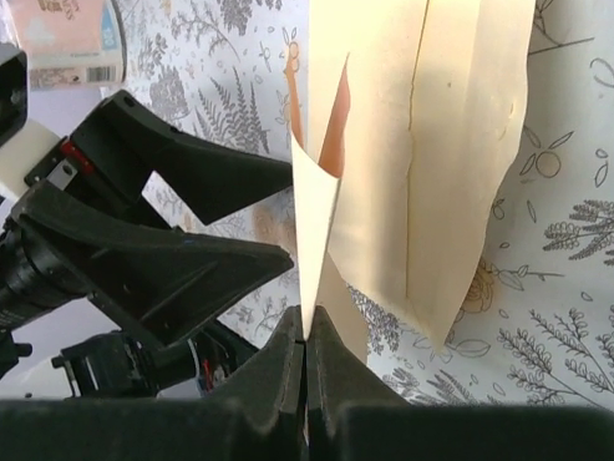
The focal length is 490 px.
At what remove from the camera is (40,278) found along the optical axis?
27.0 cm

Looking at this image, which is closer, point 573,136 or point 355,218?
point 573,136

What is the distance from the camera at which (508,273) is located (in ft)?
0.641

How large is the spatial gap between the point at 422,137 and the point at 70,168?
18.3cm

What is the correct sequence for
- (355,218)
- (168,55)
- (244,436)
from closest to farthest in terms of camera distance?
(244,436), (355,218), (168,55)

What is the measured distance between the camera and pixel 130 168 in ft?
0.966

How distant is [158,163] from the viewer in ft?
1.012

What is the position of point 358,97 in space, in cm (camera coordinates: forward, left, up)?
(25.0, -2.6, 6.7)

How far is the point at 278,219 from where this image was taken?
349 millimetres

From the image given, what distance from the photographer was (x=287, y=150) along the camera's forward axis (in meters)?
0.319

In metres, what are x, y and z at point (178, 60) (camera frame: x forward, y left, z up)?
(0.440, 0.113, 0.150)

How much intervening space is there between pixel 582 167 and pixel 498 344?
0.083 m

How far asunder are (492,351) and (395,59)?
0.450ft

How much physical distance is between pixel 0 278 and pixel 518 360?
27.3 cm

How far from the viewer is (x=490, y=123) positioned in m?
0.189

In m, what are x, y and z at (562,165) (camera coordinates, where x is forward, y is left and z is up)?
(0.168, -0.088, 0.023)

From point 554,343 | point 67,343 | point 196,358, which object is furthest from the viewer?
point 67,343

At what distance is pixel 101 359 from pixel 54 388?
0.164 ft

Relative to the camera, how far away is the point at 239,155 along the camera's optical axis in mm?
305

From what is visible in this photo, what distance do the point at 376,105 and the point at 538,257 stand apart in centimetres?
10.5

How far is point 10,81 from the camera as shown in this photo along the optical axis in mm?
233

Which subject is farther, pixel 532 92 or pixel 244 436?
pixel 532 92
